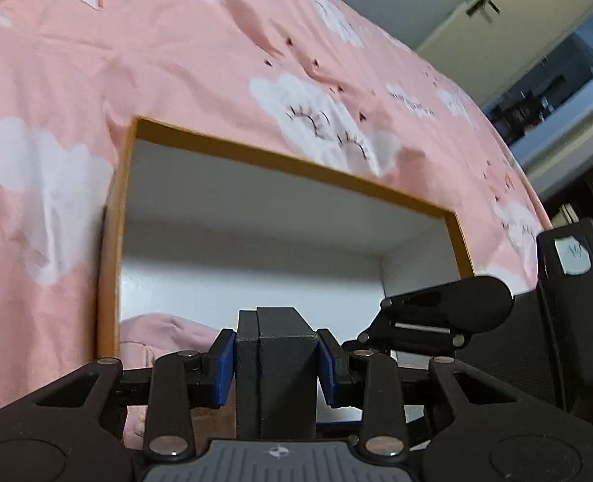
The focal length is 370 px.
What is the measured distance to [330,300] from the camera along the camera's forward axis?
35.5 cm

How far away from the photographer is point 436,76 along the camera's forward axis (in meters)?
1.220

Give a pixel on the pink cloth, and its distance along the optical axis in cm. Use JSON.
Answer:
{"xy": [162, 331], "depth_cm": 22.1}

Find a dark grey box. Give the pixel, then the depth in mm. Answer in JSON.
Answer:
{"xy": [276, 365], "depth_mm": 125}

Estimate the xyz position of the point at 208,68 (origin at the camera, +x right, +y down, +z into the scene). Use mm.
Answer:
(-101, -204, 391)

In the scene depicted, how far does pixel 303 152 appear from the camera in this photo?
43.9cm

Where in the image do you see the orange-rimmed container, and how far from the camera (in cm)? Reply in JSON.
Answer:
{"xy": [276, 158], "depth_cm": 22.8}

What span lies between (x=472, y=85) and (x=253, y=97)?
251.9 centimetres

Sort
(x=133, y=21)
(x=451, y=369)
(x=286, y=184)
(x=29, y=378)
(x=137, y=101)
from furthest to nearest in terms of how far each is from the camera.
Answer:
(x=133, y=21) > (x=137, y=101) > (x=286, y=184) > (x=29, y=378) > (x=451, y=369)

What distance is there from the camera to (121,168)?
0.569 feet

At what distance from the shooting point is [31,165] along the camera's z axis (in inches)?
7.42

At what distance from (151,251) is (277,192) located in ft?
0.355

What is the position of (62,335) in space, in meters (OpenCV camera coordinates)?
(-0.140, 0.056, 0.183)

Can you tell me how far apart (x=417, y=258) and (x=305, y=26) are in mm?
546

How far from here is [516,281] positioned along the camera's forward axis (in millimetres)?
458

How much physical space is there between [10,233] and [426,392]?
206mm

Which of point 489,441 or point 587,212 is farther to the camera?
point 587,212

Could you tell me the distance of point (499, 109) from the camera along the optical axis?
4613 millimetres

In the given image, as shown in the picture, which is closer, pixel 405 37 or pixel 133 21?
pixel 133 21

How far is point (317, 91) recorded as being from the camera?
0.496 metres
